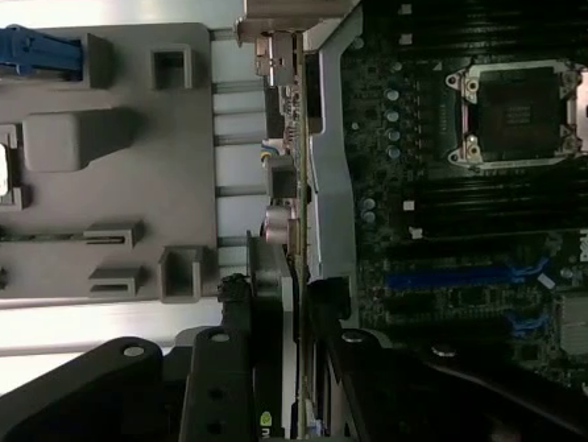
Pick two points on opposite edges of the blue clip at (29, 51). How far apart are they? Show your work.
Physical span ≈ 2.2 cm
Edges: (29, 73), (30, 29)
Span in pixels = √((30 - 29)² + (73 - 29)²) = 44 px
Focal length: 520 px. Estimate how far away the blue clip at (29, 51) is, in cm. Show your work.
Distance = focal length · physical span / span in pixels = 520 · 2.2 / 44 = 26.0 cm
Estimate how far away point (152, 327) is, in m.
0.41
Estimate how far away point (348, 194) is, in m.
0.23
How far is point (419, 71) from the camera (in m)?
0.37
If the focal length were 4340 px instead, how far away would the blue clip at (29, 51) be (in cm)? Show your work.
Distance = focal length · physical span / span in pixels = 4340 · 2.2 / 44 = 217.0 cm
